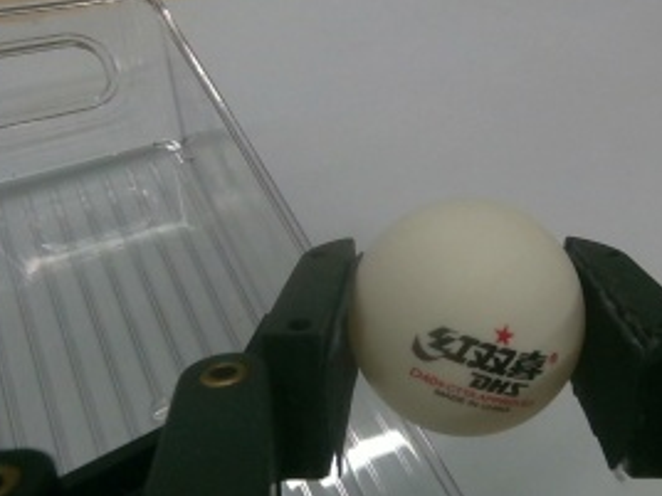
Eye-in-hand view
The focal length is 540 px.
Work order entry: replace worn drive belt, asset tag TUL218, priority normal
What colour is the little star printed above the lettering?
Red
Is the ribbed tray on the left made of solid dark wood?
No, the ribbed tray is clear and see-through, like plastic.
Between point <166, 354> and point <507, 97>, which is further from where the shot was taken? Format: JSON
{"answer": "point <507, 97>"}
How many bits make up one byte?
Eight bits
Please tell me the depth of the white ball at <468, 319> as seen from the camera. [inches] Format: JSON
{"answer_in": 2.5}
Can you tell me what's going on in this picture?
A dark gripper is holding a white DHS table tennis ball between its two jaws, next to a clear ribbed tray on a pale surface.
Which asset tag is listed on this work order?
TUL218
